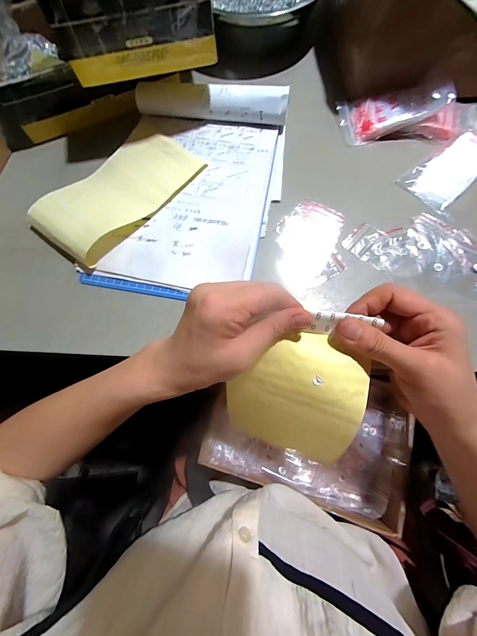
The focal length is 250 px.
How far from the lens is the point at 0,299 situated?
30.5 cm

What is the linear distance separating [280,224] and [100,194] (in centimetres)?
24.3

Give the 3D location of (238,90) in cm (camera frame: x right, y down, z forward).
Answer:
(0.0, -30.8, 34.1)

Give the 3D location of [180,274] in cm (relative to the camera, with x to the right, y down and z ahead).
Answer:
(-7.1, -5.3, 30.6)

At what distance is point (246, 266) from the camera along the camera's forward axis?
1.006ft

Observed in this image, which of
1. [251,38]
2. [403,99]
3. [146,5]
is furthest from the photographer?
[251,38]

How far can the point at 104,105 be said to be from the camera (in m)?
0.38

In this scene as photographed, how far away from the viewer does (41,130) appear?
373 mm

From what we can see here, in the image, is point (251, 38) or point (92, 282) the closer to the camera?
point (92, 282)

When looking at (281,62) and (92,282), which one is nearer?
(92,282)

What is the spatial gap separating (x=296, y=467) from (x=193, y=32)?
1.800ft

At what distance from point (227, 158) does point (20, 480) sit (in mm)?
430

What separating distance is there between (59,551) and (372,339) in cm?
31.4

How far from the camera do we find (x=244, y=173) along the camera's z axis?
0.34 m

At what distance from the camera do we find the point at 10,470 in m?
0.22

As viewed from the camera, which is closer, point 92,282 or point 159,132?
point 92,282

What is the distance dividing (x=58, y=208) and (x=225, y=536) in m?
0.40

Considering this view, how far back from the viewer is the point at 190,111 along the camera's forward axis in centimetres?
36.5

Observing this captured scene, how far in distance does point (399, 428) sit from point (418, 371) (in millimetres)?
207

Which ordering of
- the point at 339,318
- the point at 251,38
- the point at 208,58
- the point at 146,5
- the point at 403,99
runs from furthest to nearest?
the point at 251,38 > the point at 403,99 > the point at 208,58 > the point at 146,5 > the point at 339,318

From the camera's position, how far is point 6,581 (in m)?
0.17

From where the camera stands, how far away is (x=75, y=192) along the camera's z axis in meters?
0.34

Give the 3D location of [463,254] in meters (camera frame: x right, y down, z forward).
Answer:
(0.274, -0.077, 0.305)
